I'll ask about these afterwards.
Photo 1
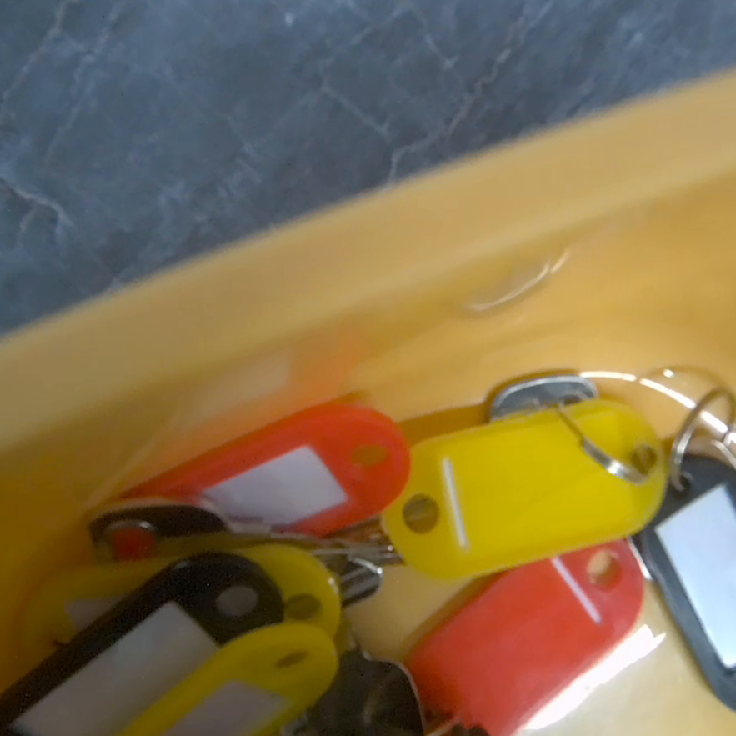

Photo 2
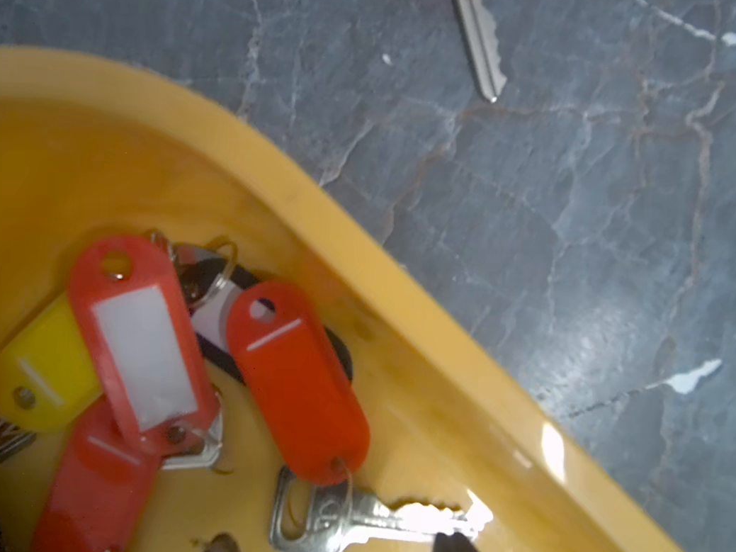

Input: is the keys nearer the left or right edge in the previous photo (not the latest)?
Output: right
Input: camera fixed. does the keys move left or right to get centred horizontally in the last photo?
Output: right
